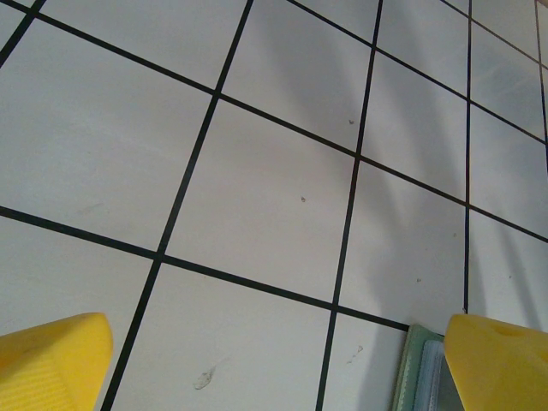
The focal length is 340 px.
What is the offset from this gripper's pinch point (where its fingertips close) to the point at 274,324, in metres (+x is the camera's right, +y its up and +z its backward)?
(0.000, -0.027, -0.082)

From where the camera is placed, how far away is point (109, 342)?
9.5cm

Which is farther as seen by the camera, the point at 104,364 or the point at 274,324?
the point at 274,324

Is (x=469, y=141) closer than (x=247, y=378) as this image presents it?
No

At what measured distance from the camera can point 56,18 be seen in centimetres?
17.6

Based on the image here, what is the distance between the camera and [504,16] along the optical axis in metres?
0.35

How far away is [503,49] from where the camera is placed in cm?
33.3

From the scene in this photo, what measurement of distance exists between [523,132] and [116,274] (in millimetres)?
354

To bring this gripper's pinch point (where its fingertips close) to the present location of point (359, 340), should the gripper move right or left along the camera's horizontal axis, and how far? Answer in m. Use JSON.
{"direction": "right", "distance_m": 0.048}

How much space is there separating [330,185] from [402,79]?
0.12 m

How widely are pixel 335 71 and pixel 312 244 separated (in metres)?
0.13

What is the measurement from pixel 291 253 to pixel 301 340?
0.151 feet

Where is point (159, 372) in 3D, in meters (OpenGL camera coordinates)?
(-0.051, -0.074, -0.151)

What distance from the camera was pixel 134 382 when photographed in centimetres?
14.6

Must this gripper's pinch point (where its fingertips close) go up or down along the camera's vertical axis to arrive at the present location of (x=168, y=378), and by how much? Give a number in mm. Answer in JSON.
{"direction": "down", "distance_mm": 43}

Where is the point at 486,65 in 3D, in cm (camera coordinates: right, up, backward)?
(20.1, 13.3, -31.5)

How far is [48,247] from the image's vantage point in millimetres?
148

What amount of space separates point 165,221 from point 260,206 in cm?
5.2

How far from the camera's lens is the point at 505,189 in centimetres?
27.7

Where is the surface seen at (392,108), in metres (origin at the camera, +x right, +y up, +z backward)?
(0.090, 0.074, -0.252)

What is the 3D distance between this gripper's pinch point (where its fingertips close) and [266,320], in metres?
0.09

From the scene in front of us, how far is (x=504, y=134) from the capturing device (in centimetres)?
29.6

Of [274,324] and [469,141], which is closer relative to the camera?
[274,324]

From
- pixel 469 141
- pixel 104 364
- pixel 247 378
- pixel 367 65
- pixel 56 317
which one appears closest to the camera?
pixel 104 364

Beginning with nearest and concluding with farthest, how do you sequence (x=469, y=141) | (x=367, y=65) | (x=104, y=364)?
(x=104, y=364)
(x=367, y=65)
(x=469, y=141)

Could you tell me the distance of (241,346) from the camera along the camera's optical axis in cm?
16.7

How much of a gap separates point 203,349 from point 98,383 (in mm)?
75
